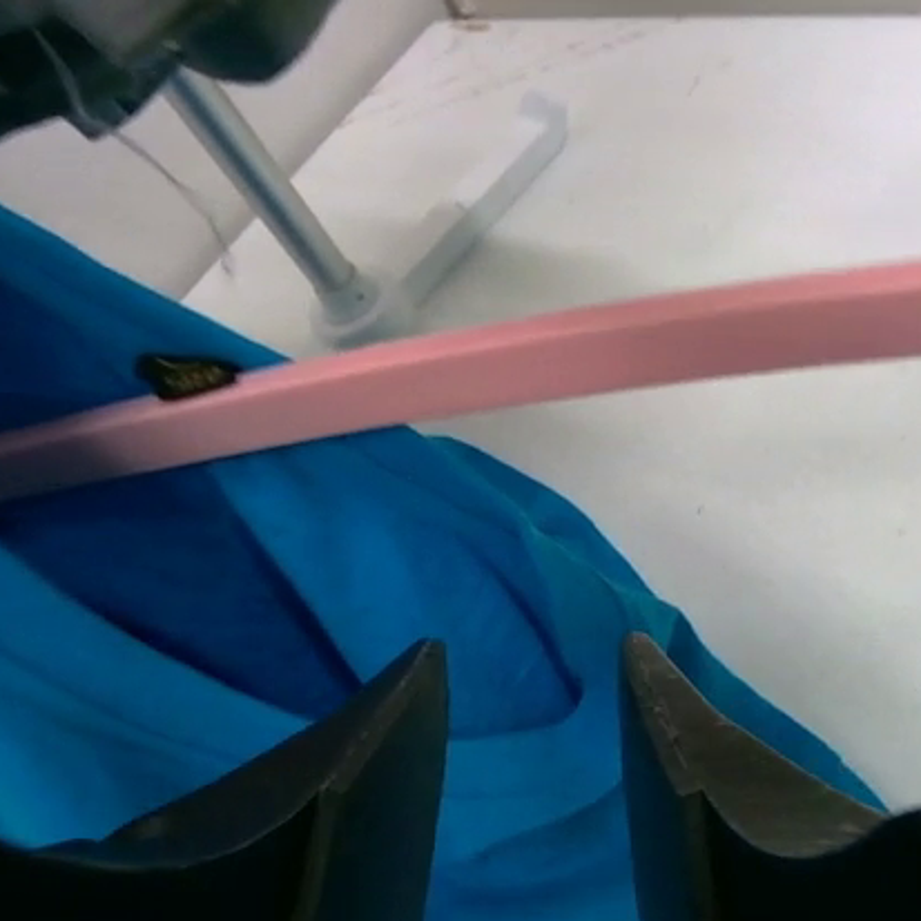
To bring the tool in line with the thin pink bar at 884,328, nudge it right.
The thin pink bar at 884,328 has a depth from the camera of 5 inches.
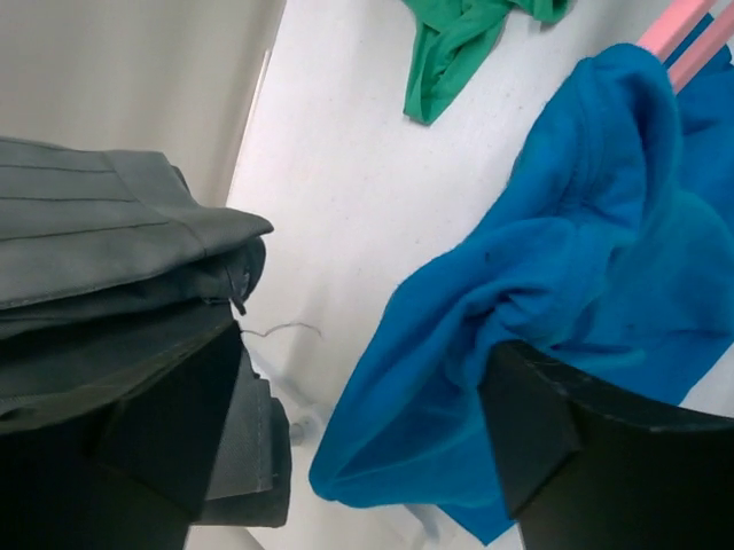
To bring the tool in line with the thin pink bar at 663,37, nudge it right.
The thin pink bar at 663,37 has a depth from the camera of 5 inches.
